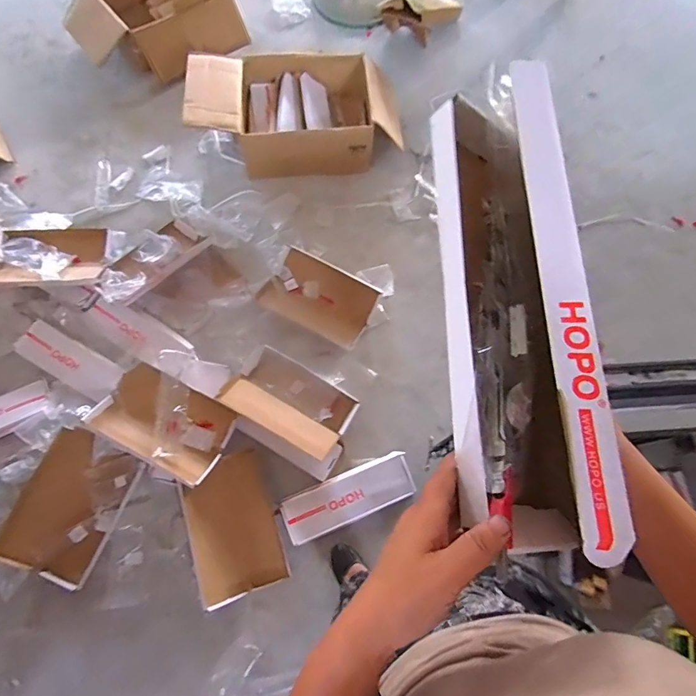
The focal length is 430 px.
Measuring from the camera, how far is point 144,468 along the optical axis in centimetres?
136.7

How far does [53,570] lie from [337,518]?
868 mm

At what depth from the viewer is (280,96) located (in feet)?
6.623

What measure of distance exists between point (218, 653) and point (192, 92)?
2019 mm

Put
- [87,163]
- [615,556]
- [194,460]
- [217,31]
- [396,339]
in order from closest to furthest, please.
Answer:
1. [615,556]
2. [194,460]
3. [396,339]
4. [87,163]
5. [217,31]

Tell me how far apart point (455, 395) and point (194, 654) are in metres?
1.312

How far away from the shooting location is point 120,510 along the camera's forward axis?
51.39 inches

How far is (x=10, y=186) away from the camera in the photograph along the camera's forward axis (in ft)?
5.877

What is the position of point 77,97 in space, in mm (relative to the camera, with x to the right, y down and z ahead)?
(-1262, -1162, 1970)

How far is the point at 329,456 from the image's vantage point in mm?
1407

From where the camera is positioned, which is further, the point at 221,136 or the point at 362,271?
the point at 221,136

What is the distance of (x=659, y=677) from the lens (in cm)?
25.4

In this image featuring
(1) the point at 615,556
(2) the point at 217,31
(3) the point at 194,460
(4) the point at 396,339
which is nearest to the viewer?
(1) the point at 615,556

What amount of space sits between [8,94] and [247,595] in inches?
97.26

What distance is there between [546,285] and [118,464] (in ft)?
4.669

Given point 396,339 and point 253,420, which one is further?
point 396,339

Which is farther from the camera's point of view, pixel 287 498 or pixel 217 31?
pixel 217 31

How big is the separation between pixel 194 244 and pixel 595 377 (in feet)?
5.533

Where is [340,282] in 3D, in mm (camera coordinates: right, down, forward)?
(-32, -252, 1668)

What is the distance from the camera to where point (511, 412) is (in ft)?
1.140

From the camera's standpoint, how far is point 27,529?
4.126 feet

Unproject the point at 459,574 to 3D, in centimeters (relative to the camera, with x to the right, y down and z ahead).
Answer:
(7.0, 14.4, 27.1)

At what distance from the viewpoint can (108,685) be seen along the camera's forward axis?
1167 millimetres
